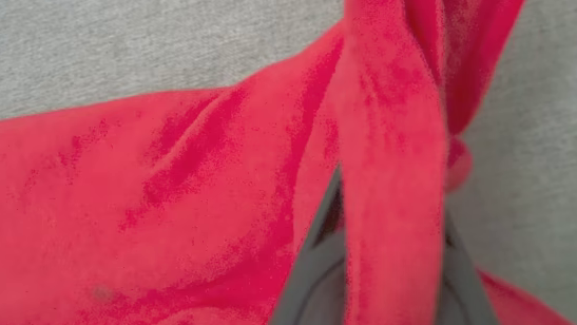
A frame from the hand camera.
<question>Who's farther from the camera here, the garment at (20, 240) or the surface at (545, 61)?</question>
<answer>the garment at (20, 240)</answer>
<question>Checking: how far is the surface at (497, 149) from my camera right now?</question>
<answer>approx. 140 mm</answer>
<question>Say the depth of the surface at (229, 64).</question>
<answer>approx. 177 mm</answer>
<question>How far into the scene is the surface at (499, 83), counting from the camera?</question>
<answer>approx. 143 mm</answer>
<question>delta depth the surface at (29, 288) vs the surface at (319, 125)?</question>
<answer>approx. 26 mm</answer>
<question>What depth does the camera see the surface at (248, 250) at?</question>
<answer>approx. 153 mm</answer>
